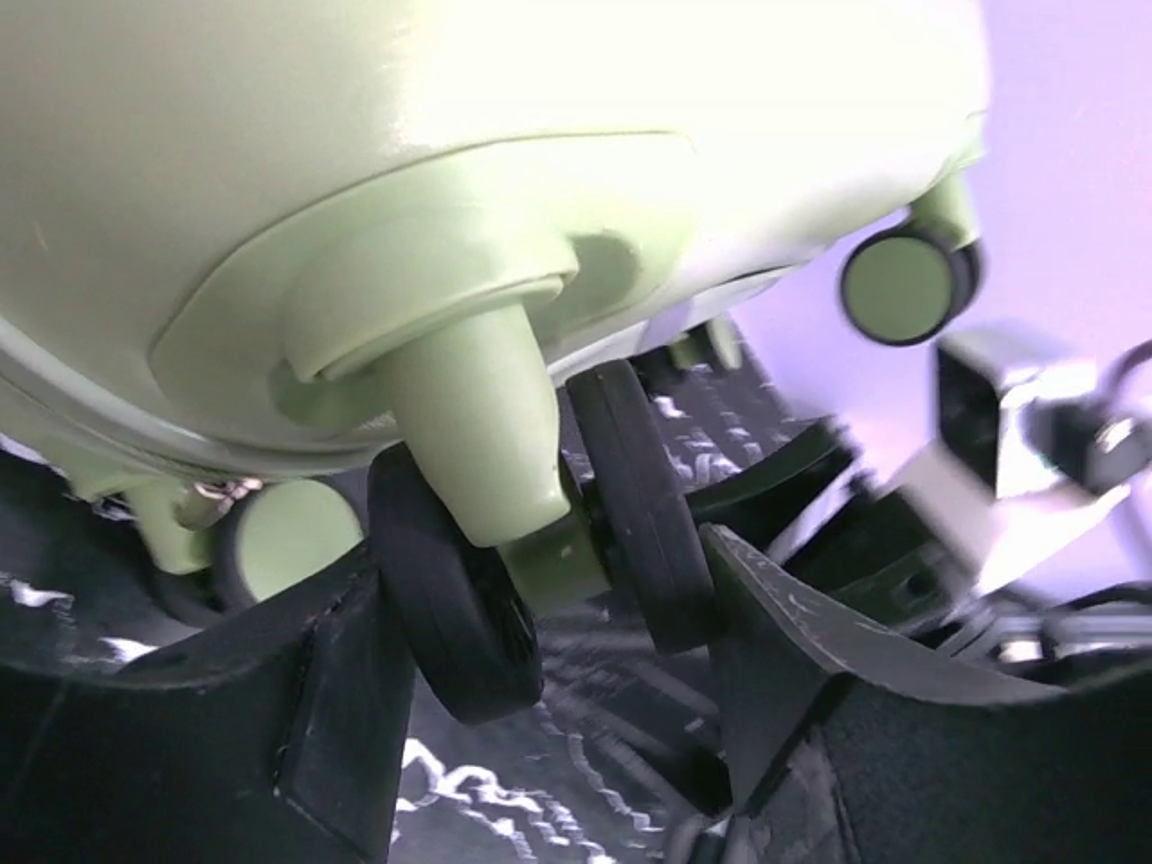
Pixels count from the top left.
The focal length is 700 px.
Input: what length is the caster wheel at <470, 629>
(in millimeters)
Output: 45 millimeters.
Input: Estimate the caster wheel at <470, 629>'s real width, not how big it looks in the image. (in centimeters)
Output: 1.8 centimeters.
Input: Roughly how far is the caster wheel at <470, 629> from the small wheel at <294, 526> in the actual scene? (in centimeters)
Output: 14.6 centimeters.
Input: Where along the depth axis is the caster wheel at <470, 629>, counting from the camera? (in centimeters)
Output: 10.4 centimeters.
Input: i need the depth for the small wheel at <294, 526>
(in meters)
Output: 0.229 meters.
